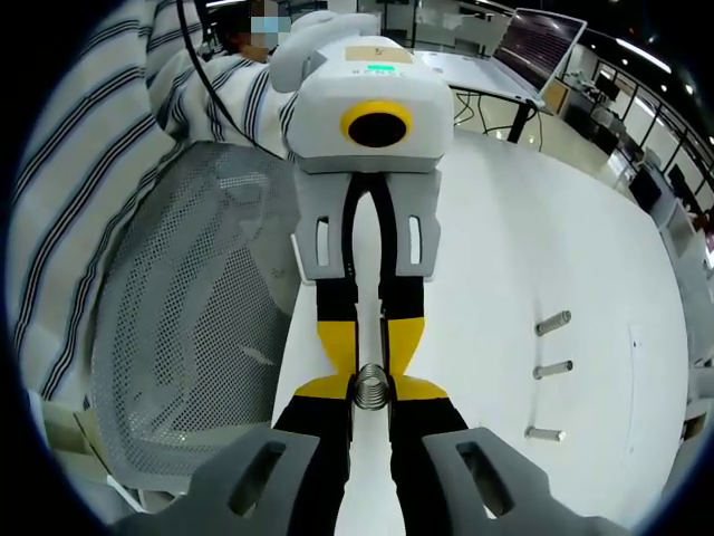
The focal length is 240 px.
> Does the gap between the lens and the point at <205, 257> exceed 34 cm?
No
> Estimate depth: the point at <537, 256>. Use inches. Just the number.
11.1
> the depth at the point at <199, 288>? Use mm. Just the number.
185
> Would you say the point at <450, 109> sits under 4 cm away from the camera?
No
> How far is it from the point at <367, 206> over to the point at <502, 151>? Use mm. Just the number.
357
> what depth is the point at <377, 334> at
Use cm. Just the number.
24.0
